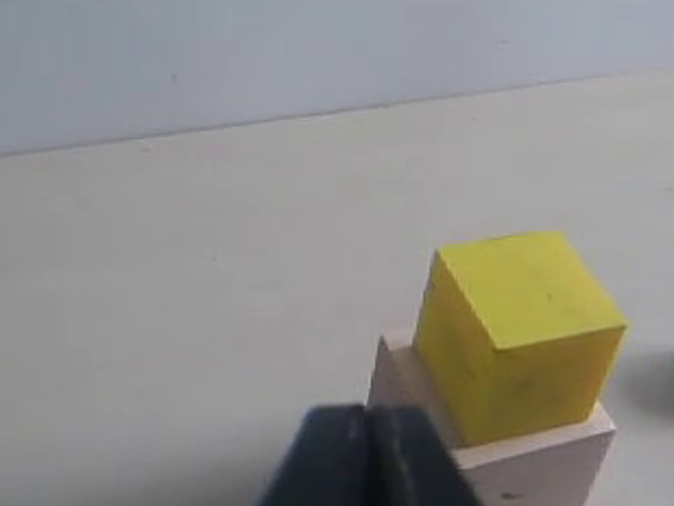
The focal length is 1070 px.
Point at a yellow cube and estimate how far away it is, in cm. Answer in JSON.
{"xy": [518, 334], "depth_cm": 41.7}
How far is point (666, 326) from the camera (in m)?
0.636
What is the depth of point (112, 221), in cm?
64.8
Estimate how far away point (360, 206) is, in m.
0.687
